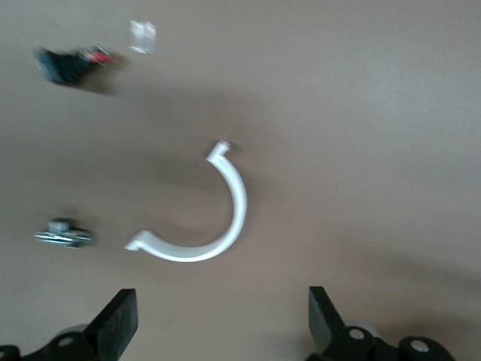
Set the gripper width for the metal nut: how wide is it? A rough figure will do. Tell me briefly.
Measured across, the metal nut comes to 4 centimeters.
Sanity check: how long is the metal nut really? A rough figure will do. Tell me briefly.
The length of the metal nut is about 7 centimeters.
